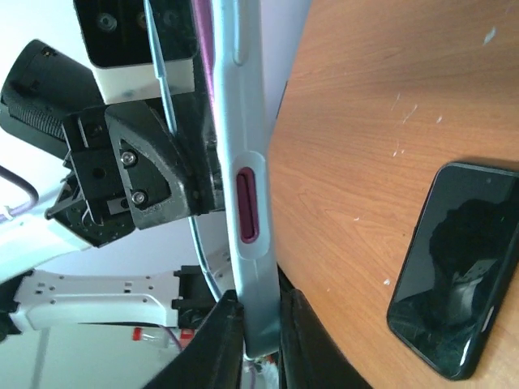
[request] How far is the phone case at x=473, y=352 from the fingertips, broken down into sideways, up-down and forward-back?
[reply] 0.139 m to the right / 0.117 m down / 0.067 m forward
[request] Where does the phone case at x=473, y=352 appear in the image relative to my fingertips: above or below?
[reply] below
